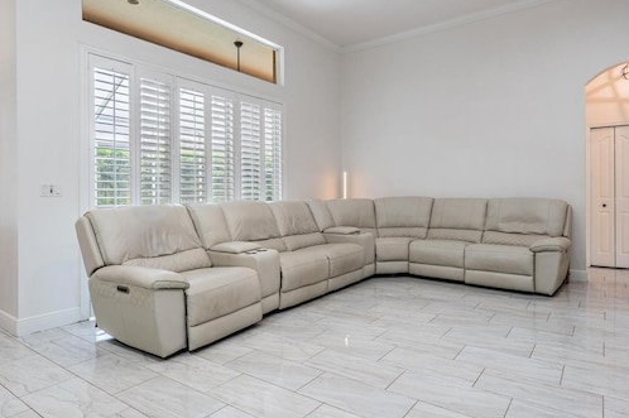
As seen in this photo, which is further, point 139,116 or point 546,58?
point 546,58

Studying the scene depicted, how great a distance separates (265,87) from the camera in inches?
208

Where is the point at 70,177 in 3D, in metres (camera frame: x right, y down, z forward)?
(-2.07, -0.27, 3.42)

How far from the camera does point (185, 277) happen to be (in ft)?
9.78

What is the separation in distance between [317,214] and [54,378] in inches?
134

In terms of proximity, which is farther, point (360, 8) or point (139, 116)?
point (360, 8)

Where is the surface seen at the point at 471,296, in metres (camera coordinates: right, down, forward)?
(1.69, 0.93, 4.25)

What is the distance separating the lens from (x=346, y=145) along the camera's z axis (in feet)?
22.2

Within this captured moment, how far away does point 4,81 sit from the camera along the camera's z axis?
330cm

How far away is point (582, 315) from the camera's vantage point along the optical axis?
3.50 metres

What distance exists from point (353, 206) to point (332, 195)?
0.86 metres

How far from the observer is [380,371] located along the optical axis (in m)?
2.46

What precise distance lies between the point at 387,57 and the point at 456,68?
117cm

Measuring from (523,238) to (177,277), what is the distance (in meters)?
3.97

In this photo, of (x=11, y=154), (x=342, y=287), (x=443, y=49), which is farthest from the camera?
(x=443, y=49)

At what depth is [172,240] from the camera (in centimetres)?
351

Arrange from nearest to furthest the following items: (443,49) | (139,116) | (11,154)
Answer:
(11,154) < (139,116) < (443,49)

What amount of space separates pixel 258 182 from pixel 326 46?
2767 mm

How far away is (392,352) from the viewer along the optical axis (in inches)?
108

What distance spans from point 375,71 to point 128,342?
209 inches

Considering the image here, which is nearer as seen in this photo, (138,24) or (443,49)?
(138,24)

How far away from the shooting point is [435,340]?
9.76 ft

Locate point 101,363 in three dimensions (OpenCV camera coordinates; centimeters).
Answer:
(-140, 101, 267)
